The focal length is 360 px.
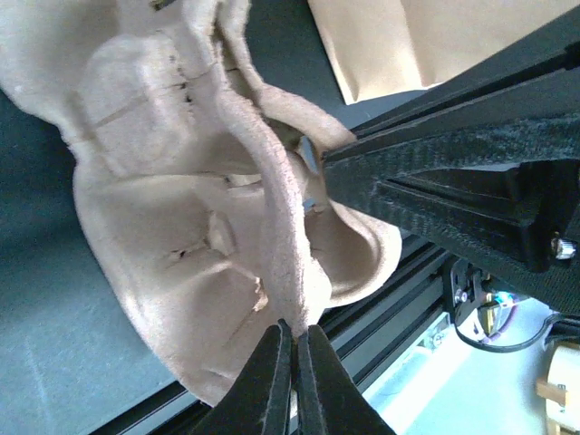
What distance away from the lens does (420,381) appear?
1.044 feet

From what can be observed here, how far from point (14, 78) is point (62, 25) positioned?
25 millimetres

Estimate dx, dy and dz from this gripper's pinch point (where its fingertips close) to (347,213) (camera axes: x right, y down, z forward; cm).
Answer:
(1.7, -3.5, 1.8)

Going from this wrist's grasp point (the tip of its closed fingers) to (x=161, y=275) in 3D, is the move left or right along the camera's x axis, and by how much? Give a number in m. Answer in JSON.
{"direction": "left", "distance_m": 0.054}

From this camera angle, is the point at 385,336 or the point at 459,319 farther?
the point at 459,319

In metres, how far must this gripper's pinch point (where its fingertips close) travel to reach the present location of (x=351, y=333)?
0.175

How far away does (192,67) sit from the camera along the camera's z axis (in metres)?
0.094

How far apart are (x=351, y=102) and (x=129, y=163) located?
0.560 feet

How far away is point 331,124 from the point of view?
3.97 inches

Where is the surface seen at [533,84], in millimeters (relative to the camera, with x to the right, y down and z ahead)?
(51, -29, 74)

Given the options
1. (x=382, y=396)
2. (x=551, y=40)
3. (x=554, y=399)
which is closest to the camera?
(x=551, y=40)

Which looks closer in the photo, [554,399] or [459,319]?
[459,319]

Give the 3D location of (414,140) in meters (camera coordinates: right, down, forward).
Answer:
(0.030, -0.019, 0.085)

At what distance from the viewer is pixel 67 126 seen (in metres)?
0.117

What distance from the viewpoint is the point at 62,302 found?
0.455 feet

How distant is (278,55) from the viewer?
0.205 m

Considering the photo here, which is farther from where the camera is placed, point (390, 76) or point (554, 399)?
point (554, 399)

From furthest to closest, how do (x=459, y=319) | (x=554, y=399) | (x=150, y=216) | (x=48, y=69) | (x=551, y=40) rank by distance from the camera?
(x=554, y=399) → (x=459, y=319) → (x=150, y=216) → (x=48, y=69) → (x=551, y=40)

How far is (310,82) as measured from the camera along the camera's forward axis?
0.222 m

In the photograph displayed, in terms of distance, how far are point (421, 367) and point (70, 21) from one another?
0.343 meters

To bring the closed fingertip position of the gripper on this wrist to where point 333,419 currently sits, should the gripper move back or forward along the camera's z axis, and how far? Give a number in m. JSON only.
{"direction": "back", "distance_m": 0.045}

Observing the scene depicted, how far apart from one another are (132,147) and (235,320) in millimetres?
79

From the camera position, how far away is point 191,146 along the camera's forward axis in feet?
0.347

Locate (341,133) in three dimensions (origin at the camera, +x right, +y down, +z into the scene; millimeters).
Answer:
(14, -25, 102)

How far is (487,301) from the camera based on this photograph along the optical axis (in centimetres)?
41.2

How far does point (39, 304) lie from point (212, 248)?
2.72 inches

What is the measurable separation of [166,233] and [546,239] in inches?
5.19
